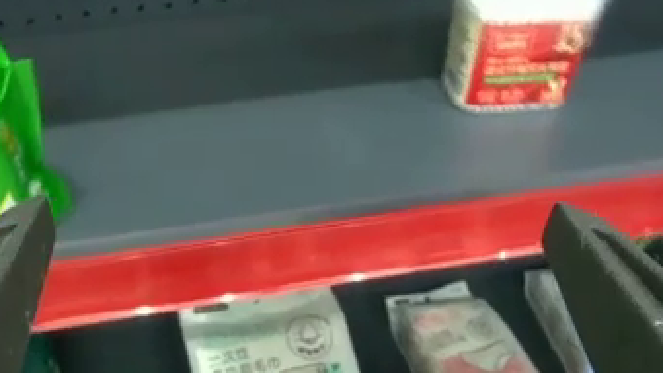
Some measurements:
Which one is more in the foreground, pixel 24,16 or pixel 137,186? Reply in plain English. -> Of the two, pixel 24,16 and pixel 137,186, the one nearest the camera is pixel 137,186.
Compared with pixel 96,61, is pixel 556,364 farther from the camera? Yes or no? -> Yes.
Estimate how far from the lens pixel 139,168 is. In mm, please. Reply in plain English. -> The depth of pixel 139,168 is 398 millimeters.
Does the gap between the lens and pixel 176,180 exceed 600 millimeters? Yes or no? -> No.
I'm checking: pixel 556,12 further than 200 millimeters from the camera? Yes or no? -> Yes.
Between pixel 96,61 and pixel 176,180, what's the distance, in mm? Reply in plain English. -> The straight-line distance between pixel 96,61 and pixel 176,180 is 199 millimeters.
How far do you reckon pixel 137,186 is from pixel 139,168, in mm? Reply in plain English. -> The distance of pixel 137,186 from pixel 139,168 is about 19 millimeters.
